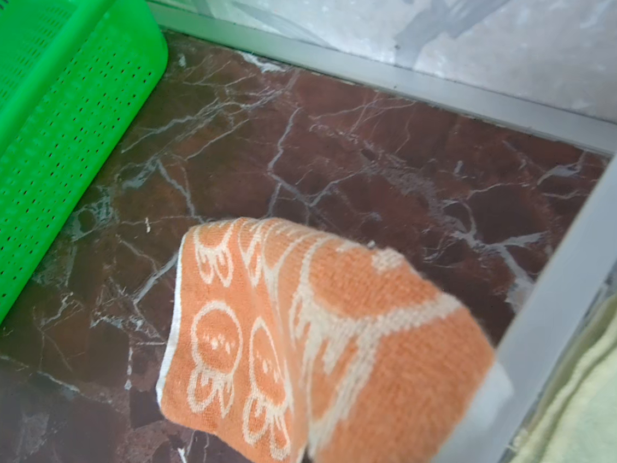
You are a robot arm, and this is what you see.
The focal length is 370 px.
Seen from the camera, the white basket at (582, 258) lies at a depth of 0.123 m.
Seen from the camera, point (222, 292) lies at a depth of 0.189 m.
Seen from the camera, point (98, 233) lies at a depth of 0.320 m.
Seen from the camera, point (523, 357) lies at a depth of 0.121 m.
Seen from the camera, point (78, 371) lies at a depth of 0.293 m.
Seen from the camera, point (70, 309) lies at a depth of 0.309 m.
